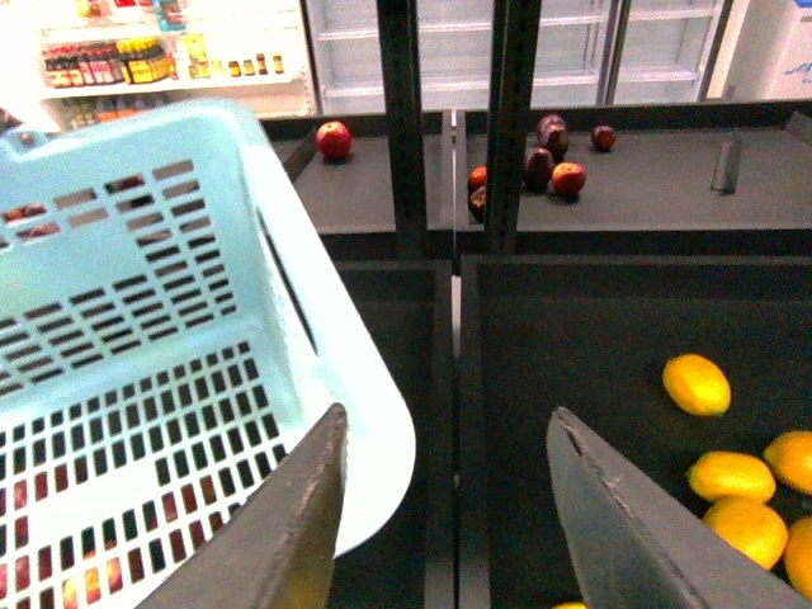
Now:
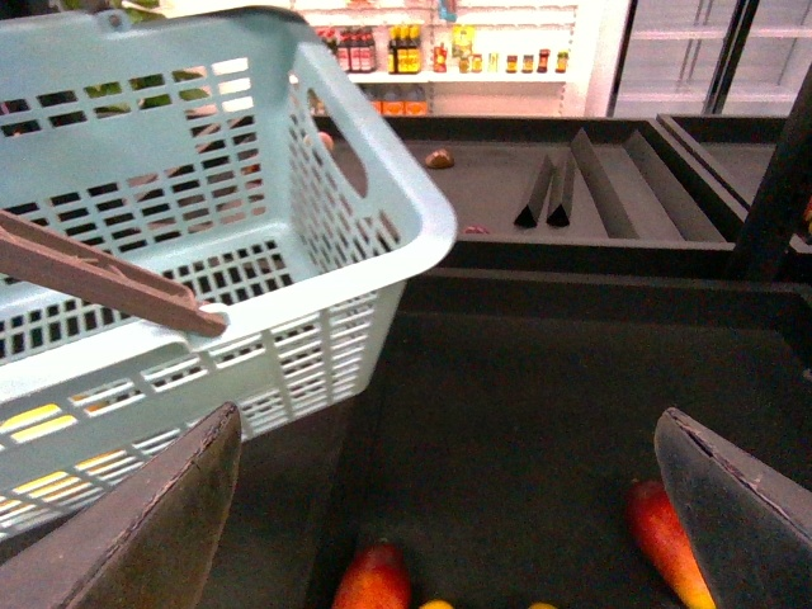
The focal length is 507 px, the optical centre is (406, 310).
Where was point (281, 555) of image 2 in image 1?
out of view
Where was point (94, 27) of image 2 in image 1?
[5, 150]
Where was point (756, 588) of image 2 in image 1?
on the gripper
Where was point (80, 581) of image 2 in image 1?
on the gripper
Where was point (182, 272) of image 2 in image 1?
[141, 377]
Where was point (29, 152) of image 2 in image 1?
out of view
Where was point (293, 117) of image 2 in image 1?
[246, 214]
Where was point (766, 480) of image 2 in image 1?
on the gripper
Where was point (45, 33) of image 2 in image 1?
out of view
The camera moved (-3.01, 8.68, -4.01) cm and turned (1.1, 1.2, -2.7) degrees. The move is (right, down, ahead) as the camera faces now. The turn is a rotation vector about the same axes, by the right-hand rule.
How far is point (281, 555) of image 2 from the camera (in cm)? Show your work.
Match in image 1: out of view, so can't triangulate
Depth by eye ≈ 46.8 cm
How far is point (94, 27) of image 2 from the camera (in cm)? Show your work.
Match in image 1: (5, 150)
Lens distortion: small
Corrected for the turn = (5, 150) rotated by (-1.1, -1.2, 2.7) degrees = (-2, 139)
Shift in y = 139 − 27 = 112 px
Pixels from centre = 139 − 310 = -171 px
Depth = (focal length × move down − pixels from centre × move ahead) ÷ shift = (507 × 8.68 − (-171) × (-4.01)) ÷ 112 = (4400.76 − 685.71) ÷ 112 = 3715.05 ÷ 112 = 33.2 cm
